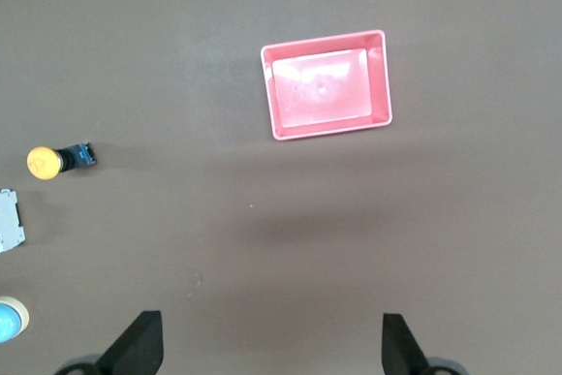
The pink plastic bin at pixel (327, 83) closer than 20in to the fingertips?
yes

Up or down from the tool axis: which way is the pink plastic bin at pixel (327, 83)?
up

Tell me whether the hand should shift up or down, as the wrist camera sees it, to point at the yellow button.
up

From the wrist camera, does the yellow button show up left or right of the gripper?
left

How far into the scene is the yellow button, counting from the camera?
17.3in

